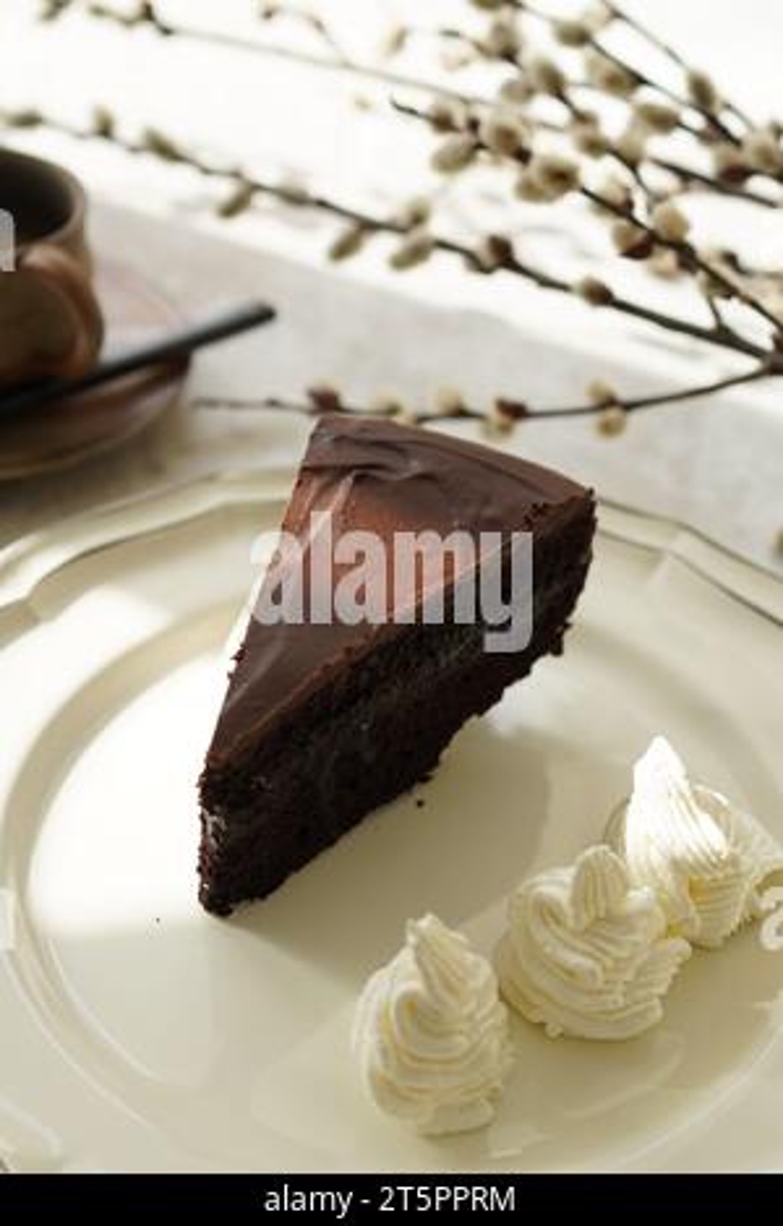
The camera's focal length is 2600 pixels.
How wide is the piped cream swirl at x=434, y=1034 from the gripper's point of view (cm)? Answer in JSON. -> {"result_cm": 2.7}
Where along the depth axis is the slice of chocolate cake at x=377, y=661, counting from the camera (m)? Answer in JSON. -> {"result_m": 0.503}
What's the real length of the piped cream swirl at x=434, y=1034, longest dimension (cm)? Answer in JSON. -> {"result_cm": 3.8}
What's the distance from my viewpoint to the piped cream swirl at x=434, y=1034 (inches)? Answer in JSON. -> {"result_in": 17.9}
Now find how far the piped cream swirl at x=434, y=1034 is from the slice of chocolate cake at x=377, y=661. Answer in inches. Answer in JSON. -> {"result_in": 3.2}
